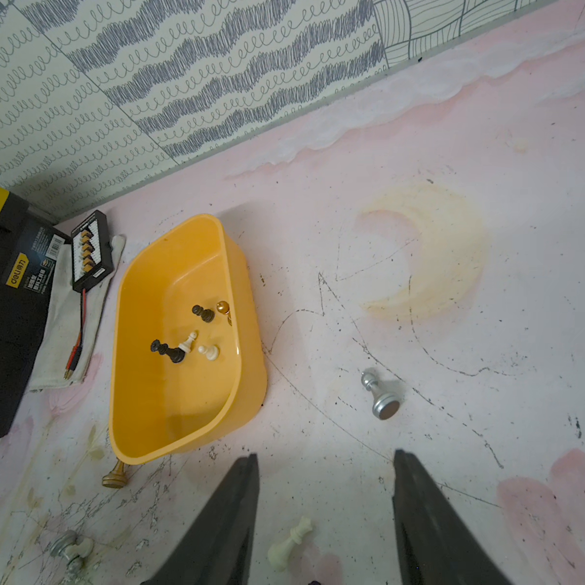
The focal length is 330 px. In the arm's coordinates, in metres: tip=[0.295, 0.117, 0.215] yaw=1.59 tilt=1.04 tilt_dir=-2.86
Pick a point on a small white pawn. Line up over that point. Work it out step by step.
Small white pawn: at (278, 555)
Going straight down, the gripper lands at: (426, 481)
Gap right in the image ≈ -0.124 m
Gap up in the image ≈ -0.050 m
Image right, in the arm's axes = (cos(yaw), sin(yaw)) = (cos(1.59), sin(1.59)) = (-0.019, 1.000)
Image up, in the arm's axes = (-sin(yaw), cos(yaw)) = (-1.000, -0.019)
Move = gap right × image right + gap up × image up = -0.124 × (-0.019, 1.000) + (-0.050) × (-1.000, -0.019) = (0.052, -0.123) m
Target = tip + move = (0.295, 0.117) + (0.052, -0.123) = (0.347, -0.006) m
Length of the move = √(0.052² + (-0.123)²) = 0.134 m
Already lined up (within 0.02 m)? 0.134 ≥ 0.02, so no
